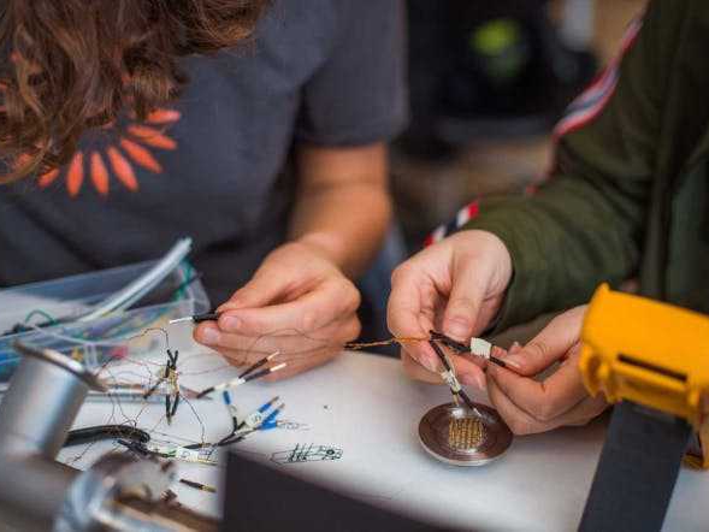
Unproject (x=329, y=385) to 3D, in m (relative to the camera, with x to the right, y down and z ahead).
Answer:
(-0.02, 0.11, 0.74)

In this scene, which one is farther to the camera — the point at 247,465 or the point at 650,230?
the point at 650,230

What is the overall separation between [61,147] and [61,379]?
0.32 m

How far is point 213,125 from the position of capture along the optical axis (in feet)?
3.19

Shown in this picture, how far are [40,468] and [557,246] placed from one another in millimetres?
529

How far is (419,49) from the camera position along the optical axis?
2132 millimetres

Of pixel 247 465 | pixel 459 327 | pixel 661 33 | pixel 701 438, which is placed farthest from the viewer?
pixel 661 33

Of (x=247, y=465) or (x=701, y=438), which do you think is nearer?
(x=247, y=465)

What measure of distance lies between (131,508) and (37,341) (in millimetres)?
363

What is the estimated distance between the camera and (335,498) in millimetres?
454

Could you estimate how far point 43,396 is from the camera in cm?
49

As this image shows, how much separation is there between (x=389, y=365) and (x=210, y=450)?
0.60 feet

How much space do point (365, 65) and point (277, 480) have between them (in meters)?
0.71

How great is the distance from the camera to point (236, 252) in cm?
107

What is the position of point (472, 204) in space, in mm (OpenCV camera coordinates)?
(127, -67, 906)

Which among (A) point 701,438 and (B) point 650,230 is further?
(B) point 650,230

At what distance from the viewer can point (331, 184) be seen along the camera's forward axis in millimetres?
1119

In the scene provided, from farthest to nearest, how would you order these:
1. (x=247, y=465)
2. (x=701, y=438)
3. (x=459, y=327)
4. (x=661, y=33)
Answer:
(x=661, y=33), (x=459, y=327), (x=701, y=438), (x=247, y=465)

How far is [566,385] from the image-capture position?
2.03 feet

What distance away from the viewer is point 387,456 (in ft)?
2.15

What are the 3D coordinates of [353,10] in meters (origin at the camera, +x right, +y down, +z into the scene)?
(0.00, -0.31, 1.01)

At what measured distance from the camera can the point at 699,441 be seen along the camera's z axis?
1.93 ft

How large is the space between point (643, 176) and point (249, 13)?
0.43 metres
